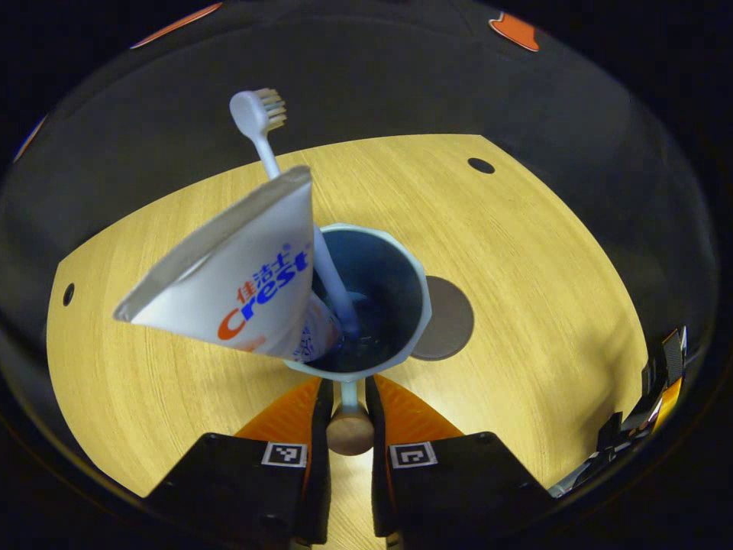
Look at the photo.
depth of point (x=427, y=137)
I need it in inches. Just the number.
17
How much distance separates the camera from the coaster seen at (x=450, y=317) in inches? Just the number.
9
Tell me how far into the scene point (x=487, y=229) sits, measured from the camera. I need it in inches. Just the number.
12
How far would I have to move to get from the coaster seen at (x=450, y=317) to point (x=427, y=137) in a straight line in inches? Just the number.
17
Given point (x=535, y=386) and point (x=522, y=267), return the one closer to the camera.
point (x=535, y=386)
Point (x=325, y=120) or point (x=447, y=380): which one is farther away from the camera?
point (x=325, y=120)
